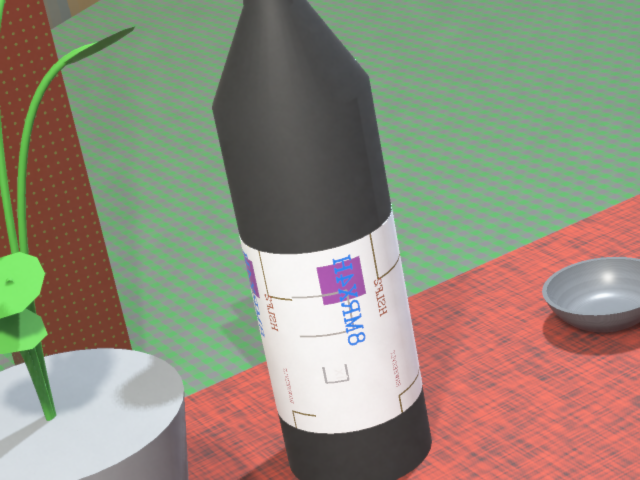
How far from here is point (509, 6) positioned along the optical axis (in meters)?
4.33

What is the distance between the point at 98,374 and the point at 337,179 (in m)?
0.16

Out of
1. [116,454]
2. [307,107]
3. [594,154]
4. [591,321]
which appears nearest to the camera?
[116,454]

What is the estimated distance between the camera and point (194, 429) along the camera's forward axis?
1050 mm

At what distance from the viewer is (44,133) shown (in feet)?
8.02

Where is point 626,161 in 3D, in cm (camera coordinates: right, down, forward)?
(61.3, -15.7, 327.3)

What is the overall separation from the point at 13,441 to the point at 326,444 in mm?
200

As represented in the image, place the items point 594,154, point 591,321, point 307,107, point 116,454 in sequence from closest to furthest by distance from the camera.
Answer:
point 116,454, point 307,107, point 591,321, point 594,154

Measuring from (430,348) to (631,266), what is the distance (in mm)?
147

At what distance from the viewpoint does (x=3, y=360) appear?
295.7cm

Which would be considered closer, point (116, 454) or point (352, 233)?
point (116, 454)

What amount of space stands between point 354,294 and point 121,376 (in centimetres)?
13.7

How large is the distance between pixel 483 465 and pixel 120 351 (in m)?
0.23

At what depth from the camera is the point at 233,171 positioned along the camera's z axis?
89.2 cm

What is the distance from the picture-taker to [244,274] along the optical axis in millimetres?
3108

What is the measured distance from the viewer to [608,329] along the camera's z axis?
41.51 inches

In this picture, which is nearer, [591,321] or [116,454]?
[116,454]

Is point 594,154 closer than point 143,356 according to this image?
No

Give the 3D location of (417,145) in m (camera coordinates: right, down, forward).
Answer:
(0.211, -0.205, 3.549)

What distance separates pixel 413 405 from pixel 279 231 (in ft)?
0.47

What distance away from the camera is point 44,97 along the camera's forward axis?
2428 mm

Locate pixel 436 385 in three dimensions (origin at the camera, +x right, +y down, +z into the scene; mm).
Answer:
(74, 93, 1047)

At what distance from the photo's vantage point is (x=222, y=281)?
309.7cm
